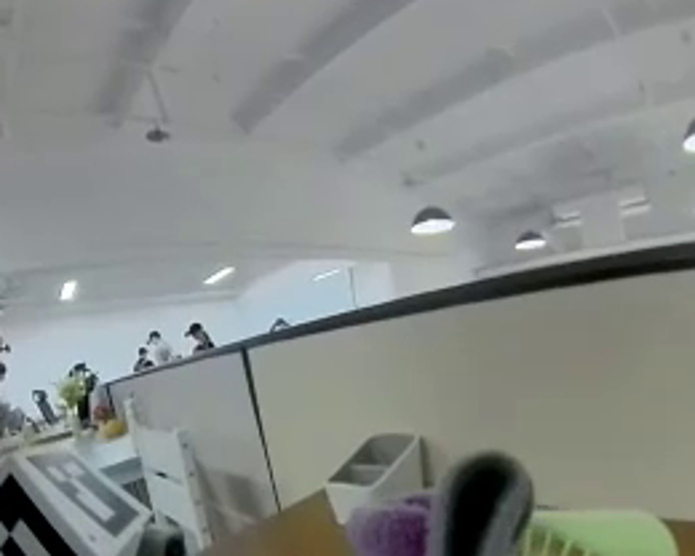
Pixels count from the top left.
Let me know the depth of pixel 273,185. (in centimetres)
508.3 centimetres
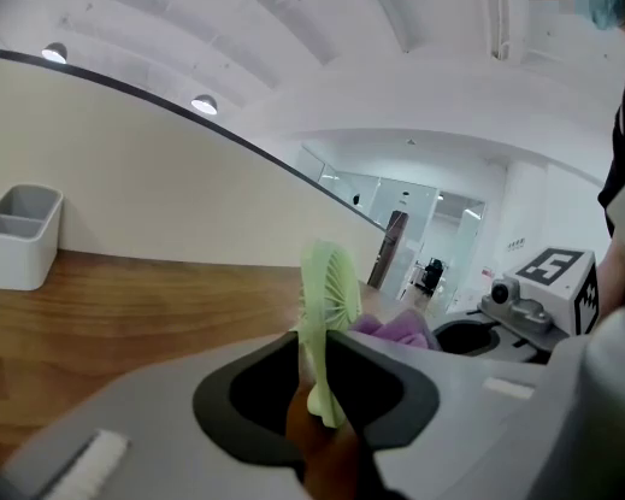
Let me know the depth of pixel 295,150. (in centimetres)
344.6 centimetres
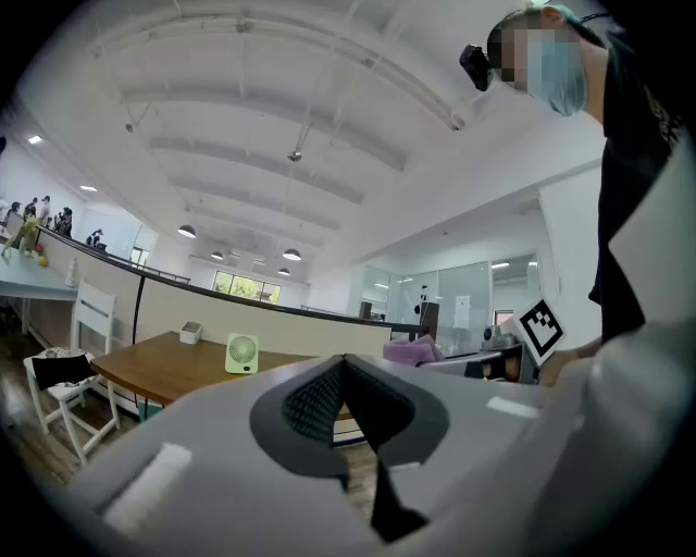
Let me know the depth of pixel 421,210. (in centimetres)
209.2 centimetres
